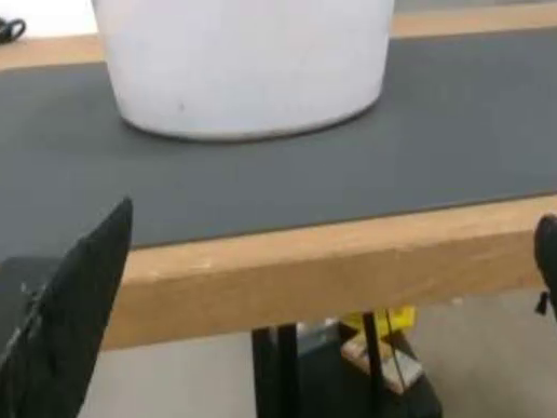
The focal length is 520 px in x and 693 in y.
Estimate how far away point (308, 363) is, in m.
1.35
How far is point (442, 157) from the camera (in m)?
0.30
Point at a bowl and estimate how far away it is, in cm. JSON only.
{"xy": [248, 21], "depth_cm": 29.2}
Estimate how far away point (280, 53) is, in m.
0.30
